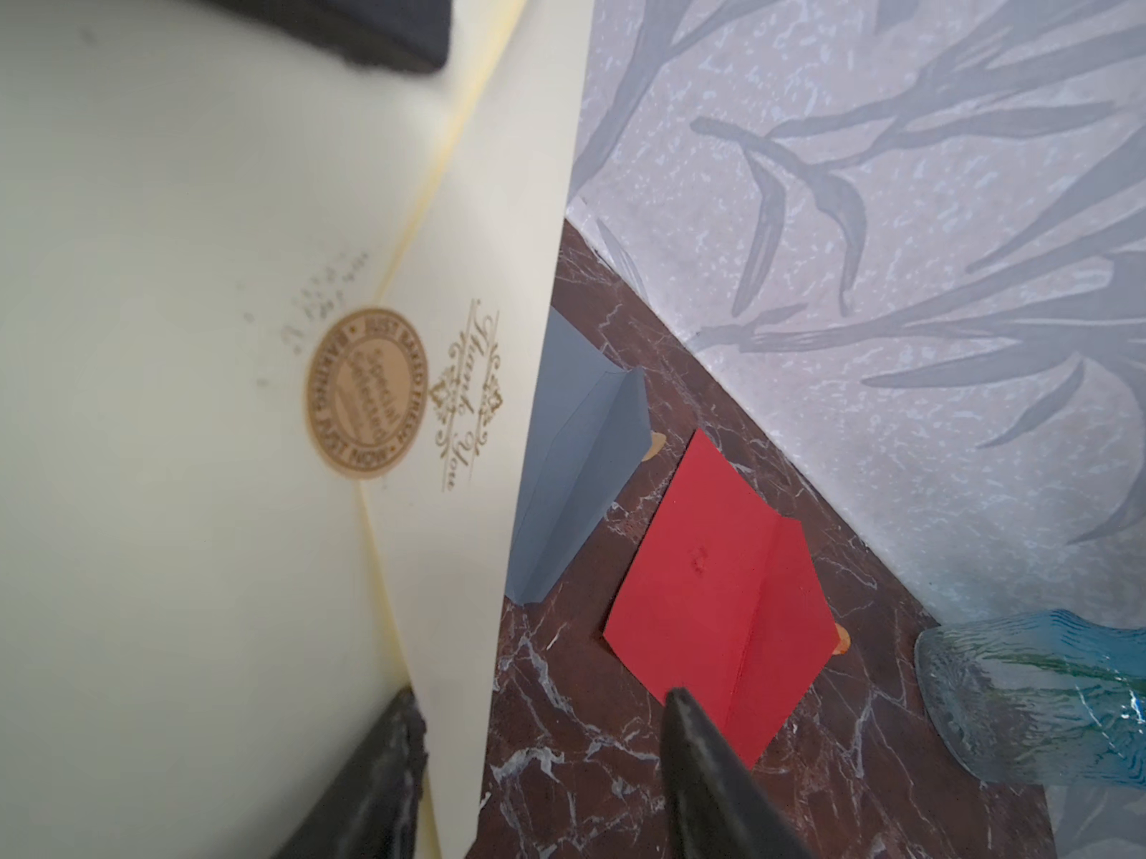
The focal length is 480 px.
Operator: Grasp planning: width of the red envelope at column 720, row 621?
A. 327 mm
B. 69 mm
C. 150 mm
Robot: C
